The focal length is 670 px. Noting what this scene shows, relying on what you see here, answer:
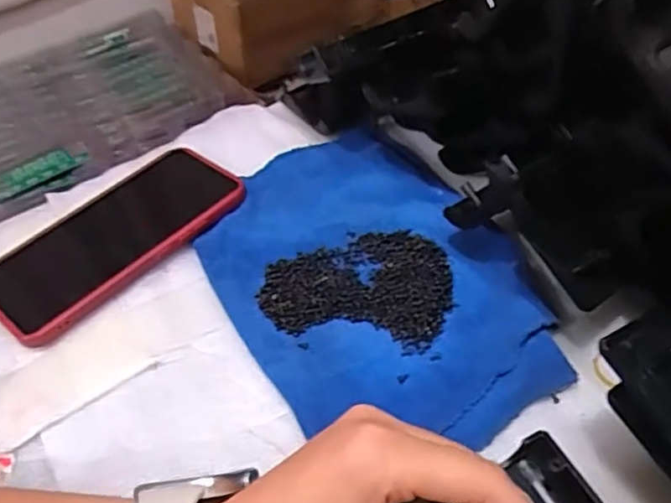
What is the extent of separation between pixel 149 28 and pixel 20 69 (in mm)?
312

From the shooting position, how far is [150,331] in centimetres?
39.5

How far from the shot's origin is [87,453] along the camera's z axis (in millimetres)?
354

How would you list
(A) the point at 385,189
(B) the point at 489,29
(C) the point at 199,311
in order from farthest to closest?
(A) the point at 385,189 > (C) the point at 199,311 > (B) the point at 489,29

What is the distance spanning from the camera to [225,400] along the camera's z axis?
36.4 cm

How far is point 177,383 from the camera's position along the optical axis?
37.5cm

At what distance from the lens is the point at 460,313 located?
376 millimetres

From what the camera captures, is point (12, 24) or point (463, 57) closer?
point (463, 57)

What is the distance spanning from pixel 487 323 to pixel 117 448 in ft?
0.68

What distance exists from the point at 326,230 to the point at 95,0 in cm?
143.4

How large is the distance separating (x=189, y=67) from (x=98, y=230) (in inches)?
47.03

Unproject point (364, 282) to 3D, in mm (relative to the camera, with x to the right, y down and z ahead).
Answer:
(17, 19, 397)

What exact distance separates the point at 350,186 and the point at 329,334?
12.0cm

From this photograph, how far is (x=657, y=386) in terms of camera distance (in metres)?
0.24

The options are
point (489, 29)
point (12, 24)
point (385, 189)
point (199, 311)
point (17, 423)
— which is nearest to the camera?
point (489, 29)

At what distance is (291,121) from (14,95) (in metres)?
1.23

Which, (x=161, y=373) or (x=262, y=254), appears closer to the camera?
(x=161, y=373)

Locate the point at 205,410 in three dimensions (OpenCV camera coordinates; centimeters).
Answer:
(-6.9, 8.5, 36.2)

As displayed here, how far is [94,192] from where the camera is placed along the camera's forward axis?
468 millimetres

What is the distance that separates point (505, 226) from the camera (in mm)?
418

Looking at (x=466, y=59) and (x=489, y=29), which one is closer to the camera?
(x=489, y=29)

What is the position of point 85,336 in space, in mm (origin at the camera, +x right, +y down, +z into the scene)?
(-143, 49, 396)

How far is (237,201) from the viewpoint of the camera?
44.9 cm
